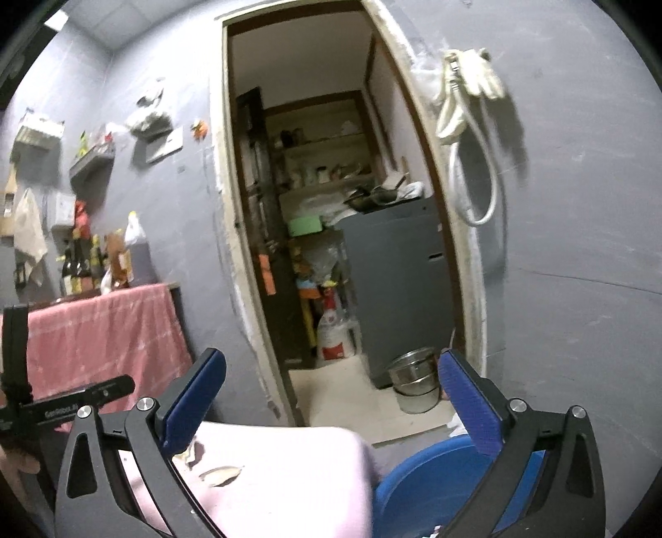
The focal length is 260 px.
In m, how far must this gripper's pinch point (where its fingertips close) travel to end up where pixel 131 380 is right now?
0.19

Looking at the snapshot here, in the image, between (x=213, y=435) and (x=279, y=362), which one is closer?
(x=213, y=435)

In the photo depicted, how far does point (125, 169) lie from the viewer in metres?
0.71

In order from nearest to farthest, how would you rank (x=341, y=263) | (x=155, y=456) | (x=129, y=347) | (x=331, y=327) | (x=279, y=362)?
(x=155, y=456), (x=129, y=347), (x=279, y=362), (x=341, y=263), (x=331, y=327)

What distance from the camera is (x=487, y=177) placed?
0.63 metres

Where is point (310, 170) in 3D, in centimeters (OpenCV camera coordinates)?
(-14.4, -86.8, 196.9)

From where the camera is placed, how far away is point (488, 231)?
2.275 ft

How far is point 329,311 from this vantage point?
1.67 m

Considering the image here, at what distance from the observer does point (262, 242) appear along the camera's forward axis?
1558 millimetres

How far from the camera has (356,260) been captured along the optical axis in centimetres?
109.3

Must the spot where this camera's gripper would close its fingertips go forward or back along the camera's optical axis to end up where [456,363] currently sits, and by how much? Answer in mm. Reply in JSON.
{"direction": "back", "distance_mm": 36}

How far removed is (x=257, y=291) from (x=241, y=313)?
0.303 ft

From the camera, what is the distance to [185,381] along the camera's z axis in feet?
0.26

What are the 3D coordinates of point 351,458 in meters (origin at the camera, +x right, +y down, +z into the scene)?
(0.027, 0.218, 0.245)

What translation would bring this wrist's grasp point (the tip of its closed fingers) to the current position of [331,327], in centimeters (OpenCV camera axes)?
(2.2, 30.9, 153.2)

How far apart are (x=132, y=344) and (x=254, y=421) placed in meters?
0.53

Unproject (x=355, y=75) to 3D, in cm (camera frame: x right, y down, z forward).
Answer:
(22.4, -165.6, 161.0)

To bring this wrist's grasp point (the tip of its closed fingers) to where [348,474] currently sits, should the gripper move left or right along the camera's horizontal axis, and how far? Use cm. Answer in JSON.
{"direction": "right", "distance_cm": 2.2}

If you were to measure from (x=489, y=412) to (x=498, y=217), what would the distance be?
80.7 cm

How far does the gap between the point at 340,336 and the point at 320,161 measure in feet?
4.60

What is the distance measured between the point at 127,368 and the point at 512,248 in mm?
1085

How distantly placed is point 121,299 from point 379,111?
6.603ft

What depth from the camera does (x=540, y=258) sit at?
1.629ft

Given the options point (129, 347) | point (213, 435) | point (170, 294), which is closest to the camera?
point (213, 435)

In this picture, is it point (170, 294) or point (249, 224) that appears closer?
point (170, 294)

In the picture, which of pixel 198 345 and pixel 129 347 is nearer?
pixel 129 347

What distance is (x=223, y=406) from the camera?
780 millimetres
